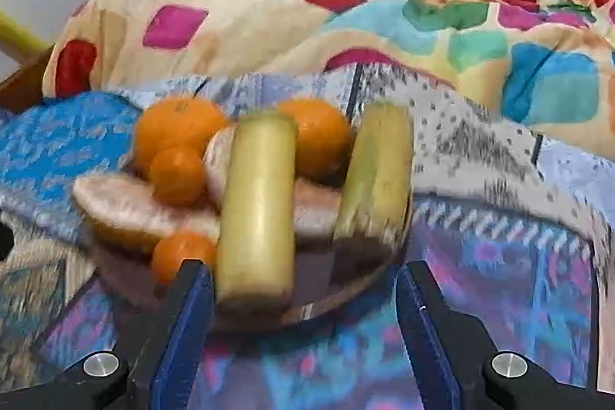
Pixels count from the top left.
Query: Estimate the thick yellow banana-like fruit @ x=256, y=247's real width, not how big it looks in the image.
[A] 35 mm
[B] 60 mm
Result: [A]
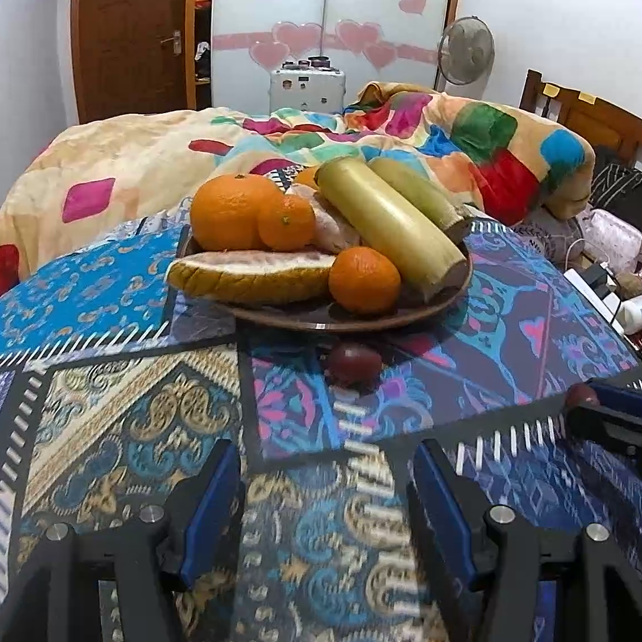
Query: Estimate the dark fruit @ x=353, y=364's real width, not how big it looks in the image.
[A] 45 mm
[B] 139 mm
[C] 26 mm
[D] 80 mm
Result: [C]
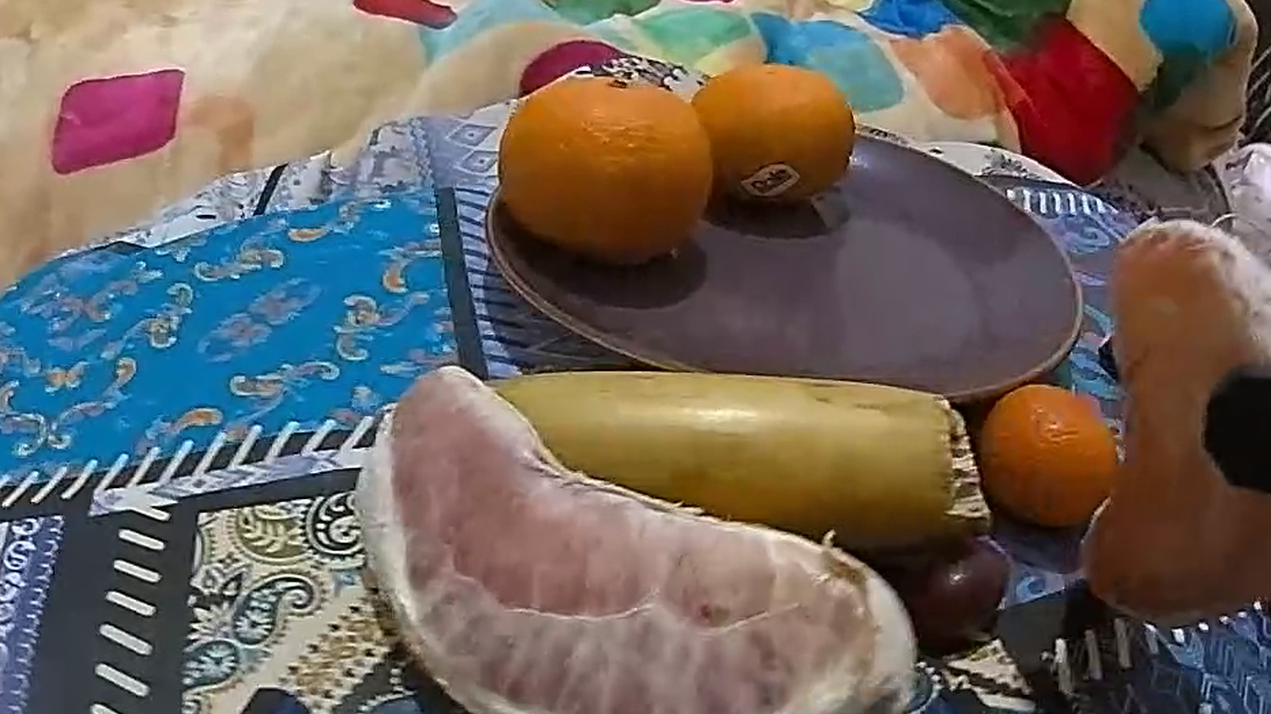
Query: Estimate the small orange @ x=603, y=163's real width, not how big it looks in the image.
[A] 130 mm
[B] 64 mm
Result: [B]
